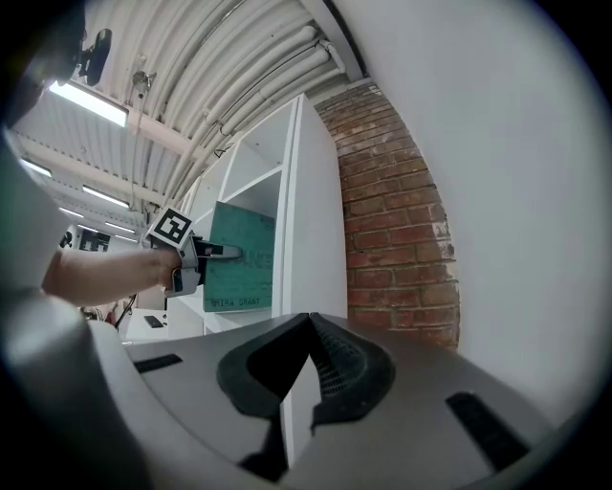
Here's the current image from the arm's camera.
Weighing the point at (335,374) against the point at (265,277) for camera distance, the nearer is the point at (335,374).
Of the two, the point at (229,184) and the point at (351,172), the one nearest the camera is the point at (229,184).
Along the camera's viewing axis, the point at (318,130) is 37 centimetres out.
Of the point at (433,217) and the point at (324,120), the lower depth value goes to the point at (433,217).
